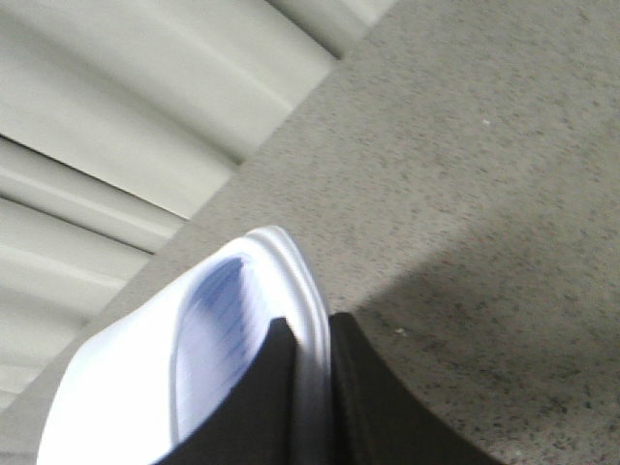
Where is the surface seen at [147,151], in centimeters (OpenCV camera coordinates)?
(-18.2, -7.8, 52.3)

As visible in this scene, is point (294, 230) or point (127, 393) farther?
point (294, 230)

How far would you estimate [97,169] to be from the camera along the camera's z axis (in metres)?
0.521

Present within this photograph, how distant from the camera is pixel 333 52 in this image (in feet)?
1.662

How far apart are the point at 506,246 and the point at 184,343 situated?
0.609 ft

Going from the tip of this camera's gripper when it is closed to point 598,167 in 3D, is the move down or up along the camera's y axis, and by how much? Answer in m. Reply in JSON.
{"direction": "up", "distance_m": 0.062}

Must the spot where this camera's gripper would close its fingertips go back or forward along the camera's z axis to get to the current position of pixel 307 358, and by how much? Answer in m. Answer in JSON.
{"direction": "back", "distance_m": 0.025}

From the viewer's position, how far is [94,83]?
0.478 m

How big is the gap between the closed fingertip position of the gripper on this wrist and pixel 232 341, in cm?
8.8

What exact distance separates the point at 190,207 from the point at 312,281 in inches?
19.16

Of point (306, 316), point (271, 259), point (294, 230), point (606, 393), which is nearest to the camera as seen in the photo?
point (306, 316)

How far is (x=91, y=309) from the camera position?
2.283 ft

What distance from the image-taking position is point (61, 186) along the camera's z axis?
0.530m

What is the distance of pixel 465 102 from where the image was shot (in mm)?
345

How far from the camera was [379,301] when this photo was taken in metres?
0.325

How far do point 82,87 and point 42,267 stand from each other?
0.897 feet

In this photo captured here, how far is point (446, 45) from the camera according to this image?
1.267ft

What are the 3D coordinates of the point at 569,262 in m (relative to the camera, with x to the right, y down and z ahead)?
(0.132, 0.020, 0.247)

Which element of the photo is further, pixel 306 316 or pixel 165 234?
pixel 165 234

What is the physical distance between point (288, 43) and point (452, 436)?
1.517 ft

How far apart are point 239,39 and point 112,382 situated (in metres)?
0.366

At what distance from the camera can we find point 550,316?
24.2 centimetres

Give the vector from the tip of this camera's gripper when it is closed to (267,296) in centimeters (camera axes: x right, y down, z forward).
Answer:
(-1.7, -0.5, 5.6)

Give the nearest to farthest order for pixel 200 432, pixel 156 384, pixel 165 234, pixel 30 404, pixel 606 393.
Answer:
pixel 200 432 < pixel 156 384 < pixel 606 393 < pixel 165 234 < pixel 30 404

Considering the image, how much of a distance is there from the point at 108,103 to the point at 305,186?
22.4cm

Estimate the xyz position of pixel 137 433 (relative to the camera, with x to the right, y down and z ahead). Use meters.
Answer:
(-0.062, 0.074, 0.167)

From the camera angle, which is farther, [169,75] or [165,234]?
[165,234]
